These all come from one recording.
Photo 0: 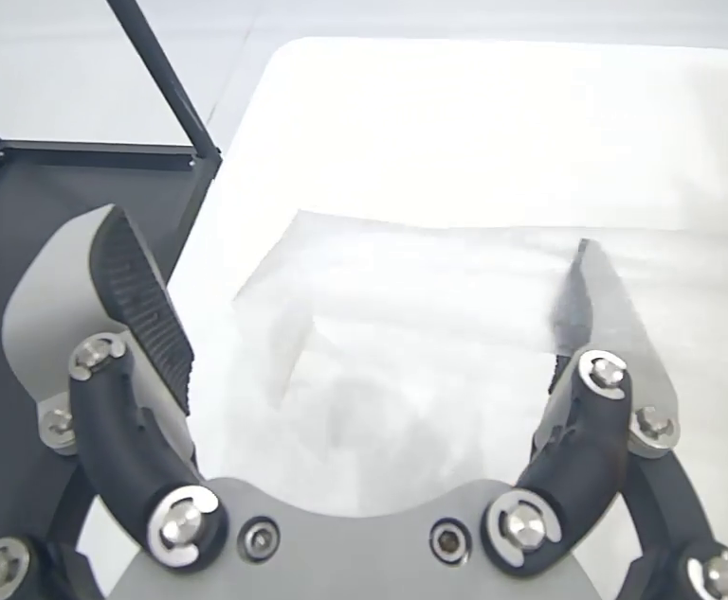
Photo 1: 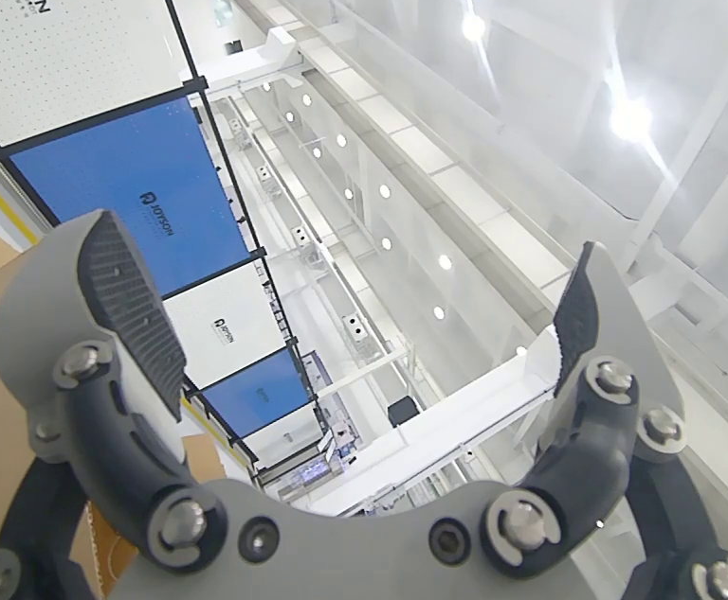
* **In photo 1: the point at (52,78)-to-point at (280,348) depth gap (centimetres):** 276.4
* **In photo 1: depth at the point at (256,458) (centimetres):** 675.4
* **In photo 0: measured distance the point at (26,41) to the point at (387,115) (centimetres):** 182.0
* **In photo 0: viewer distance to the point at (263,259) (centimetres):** 26.6
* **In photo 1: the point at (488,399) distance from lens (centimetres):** 739.6
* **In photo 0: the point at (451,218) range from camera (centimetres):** 27.2
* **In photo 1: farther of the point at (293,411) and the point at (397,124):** point at (397,124)
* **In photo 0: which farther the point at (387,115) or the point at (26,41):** point at (26,41)
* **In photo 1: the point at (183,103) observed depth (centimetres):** 233.9
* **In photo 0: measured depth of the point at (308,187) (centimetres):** 29.1
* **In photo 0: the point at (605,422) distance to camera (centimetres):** 8.1
